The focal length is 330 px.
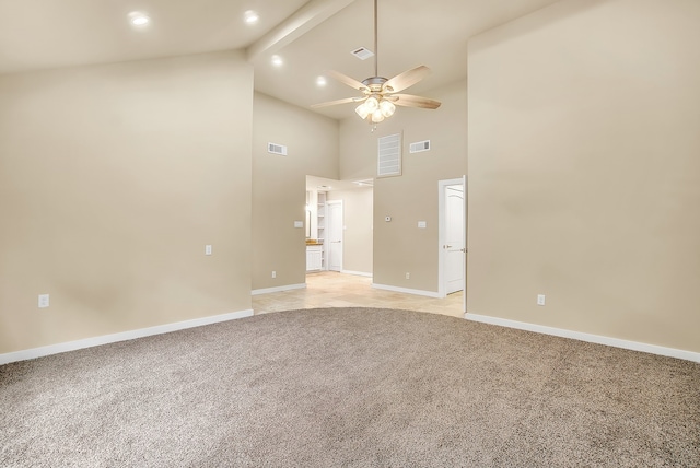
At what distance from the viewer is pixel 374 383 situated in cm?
266

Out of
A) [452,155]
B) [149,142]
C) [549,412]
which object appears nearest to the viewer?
[549,412]

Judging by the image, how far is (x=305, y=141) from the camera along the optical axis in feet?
23.7

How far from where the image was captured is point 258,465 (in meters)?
1.69

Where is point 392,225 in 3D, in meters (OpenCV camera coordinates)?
(0.89, -0.17, 6.91)

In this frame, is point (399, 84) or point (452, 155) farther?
point (452, 155)

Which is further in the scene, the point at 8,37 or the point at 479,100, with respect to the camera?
the point at 479,100

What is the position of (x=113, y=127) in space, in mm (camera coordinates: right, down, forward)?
(-2650, -1193, 3641)

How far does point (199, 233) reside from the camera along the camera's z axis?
432cm

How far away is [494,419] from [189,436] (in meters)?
1.92

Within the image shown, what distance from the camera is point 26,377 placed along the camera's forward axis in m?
2.75

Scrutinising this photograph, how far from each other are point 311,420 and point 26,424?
1803 mm

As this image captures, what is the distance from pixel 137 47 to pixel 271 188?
3.37 m

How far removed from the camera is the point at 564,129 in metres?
3.81

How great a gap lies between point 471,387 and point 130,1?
4.38 m

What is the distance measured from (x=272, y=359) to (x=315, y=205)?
7.08m

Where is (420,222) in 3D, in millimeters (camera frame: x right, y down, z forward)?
(1398, -228, 6449)

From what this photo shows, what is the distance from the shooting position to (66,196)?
337cm

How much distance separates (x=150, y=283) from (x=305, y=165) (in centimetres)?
420

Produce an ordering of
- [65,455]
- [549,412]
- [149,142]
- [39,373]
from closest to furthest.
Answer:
[65,455] → [549,412] → [39,373] → [149,142]

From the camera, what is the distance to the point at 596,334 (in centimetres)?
364

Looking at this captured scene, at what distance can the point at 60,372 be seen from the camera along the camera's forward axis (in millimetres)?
2865

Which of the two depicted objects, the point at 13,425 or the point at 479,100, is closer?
the point at 13,425
